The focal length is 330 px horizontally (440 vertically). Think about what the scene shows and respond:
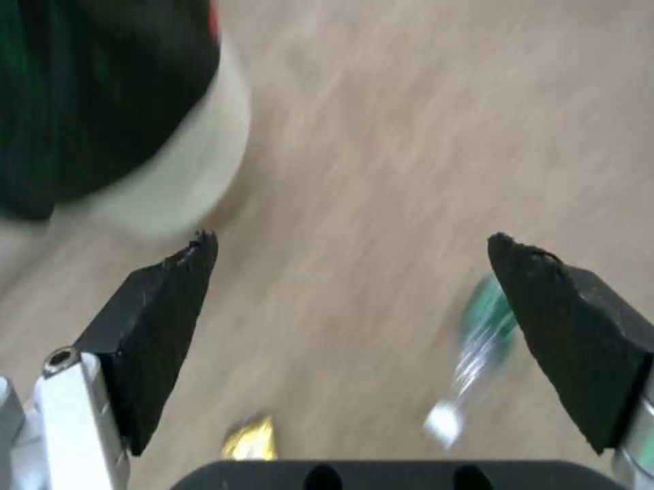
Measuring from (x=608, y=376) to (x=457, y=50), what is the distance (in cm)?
62.0

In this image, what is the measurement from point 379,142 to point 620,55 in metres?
0.435

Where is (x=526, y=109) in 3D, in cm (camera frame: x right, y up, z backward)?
(32.2, 16.7, -53.2)

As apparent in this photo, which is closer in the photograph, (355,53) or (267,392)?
(267,392)

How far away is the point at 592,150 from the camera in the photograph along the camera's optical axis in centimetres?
49.4

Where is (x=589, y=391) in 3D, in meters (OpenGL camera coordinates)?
(0.065, -0.027, -0.081)

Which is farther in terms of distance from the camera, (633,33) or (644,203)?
(633,33)

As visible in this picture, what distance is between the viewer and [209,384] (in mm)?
402

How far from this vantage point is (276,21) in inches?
26.13

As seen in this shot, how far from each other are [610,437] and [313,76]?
0.589 meters

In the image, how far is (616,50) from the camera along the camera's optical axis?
0.567 metres

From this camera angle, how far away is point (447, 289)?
1.400 feet

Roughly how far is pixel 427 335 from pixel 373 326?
66mm

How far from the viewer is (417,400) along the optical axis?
379 millimetres

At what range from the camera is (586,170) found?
0.481 meters

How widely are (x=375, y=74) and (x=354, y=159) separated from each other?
152 mm

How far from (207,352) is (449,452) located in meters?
0.298

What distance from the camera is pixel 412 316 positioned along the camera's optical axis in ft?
1.368

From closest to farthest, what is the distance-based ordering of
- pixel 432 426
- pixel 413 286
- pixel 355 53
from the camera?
pixel 432 426, pixel 413 286, pixel 355 53

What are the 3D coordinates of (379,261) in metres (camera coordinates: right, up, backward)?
(0.070, -0.015, -0.448)

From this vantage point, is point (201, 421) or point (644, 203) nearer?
point (201, 421)

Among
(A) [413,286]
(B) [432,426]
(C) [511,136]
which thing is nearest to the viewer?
(B) [432,426]

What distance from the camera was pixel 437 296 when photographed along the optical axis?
42.5 cm
